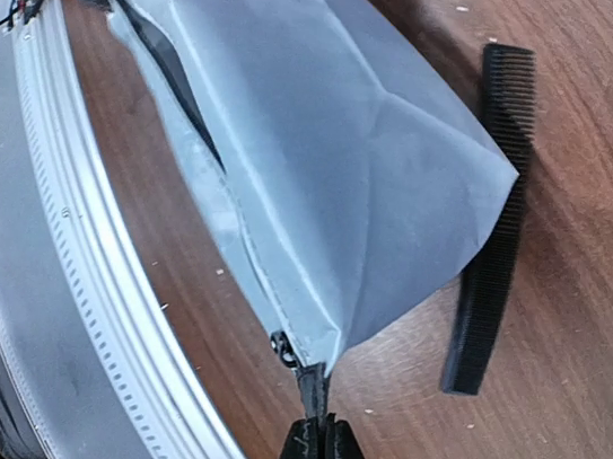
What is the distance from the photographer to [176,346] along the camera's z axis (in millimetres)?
271

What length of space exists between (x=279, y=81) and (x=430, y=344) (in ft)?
0.475

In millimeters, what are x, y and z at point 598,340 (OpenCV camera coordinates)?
(138, 52, 139)

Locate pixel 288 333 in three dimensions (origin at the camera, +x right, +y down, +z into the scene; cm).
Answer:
(-0.5, 2.6, 9.5)

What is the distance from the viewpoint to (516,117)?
149mm

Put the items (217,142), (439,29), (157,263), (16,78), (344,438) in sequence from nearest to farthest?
1. (344,438)
2. (217,142)
3. (439,29)
4. (157,263)
5. (16,78)

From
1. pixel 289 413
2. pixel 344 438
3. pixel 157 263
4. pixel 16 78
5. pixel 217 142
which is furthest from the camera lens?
pixel 16 78

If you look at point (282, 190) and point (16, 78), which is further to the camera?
point (16, 78)

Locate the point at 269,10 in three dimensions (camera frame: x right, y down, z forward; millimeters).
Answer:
(-13, -72, 112)

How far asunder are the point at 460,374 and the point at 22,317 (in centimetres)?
56.0

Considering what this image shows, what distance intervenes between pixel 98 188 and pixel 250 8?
0.254 m

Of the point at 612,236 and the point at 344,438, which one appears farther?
the point at 612,236

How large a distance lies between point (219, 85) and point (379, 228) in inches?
2.27

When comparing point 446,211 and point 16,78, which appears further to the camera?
point 16,78

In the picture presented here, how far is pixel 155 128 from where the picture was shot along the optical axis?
0.847 feet

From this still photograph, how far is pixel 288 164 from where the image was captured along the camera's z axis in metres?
0.093

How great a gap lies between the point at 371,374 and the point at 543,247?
0.111 metres

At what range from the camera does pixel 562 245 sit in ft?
0.478

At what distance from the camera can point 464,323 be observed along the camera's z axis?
170mm

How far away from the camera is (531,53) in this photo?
0.142 m

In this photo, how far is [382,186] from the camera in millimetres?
106

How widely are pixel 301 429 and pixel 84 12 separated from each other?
0.419 m

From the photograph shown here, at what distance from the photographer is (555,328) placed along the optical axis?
0.150 m
